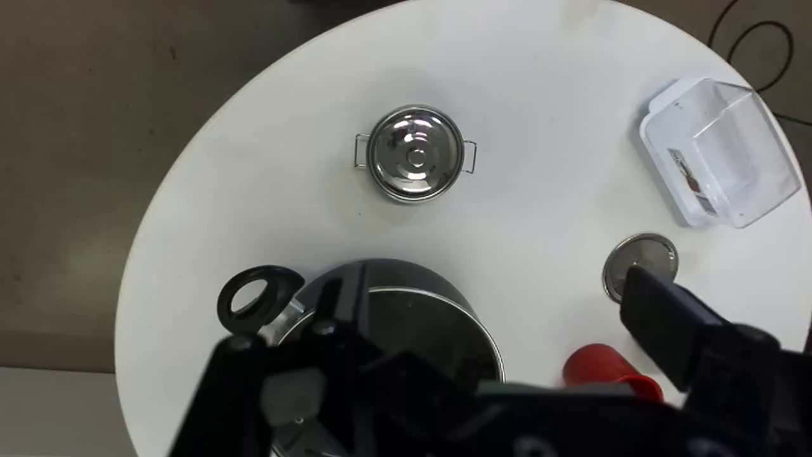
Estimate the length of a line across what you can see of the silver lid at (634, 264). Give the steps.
Actual size ≈ 10.1 cm
Edges: (602, 279), (675, 247)
Apparent size = √((675 - 602)² + (279 - 247)²) = 80 px
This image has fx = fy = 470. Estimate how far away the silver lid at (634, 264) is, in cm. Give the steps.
Depth = focal length × actual size / apparent size = 470 × 10.1 / 80 = 59.3 cm
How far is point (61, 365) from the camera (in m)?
1.42
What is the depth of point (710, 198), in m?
0.53
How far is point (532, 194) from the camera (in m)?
0.56
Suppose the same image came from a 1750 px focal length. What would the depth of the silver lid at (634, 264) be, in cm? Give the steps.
Depth = focal length × actual size / apparent size = 1750 × 10.1 / 80 = 220.9 cm
